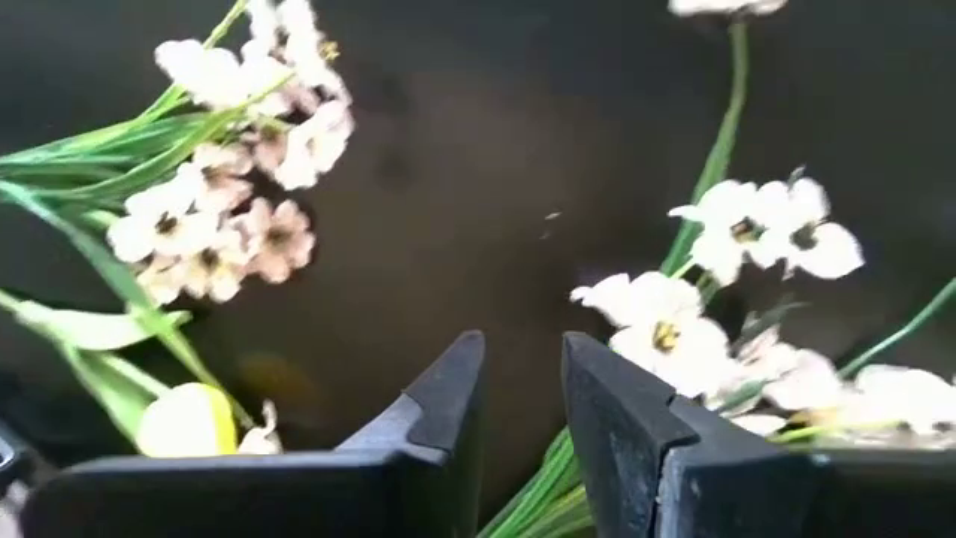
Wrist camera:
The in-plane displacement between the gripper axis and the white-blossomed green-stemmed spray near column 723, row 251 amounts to 6 cm to the right and 1 cm up.
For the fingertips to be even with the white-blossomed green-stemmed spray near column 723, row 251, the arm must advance 4 cm.
